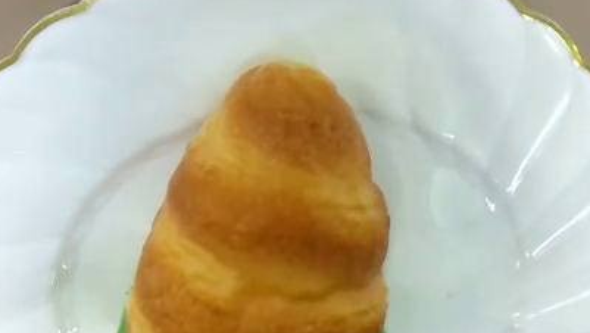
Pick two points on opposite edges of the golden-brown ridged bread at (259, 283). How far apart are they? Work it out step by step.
True size ≈ 5.2 cm
Edge pixels: (146, 242), (379, 328)
Size in the image = √((379 − 146)² + (328 − 242)²) = 248 px
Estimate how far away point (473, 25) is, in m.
0.102
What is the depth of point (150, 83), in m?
0.115
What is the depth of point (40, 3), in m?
0.120
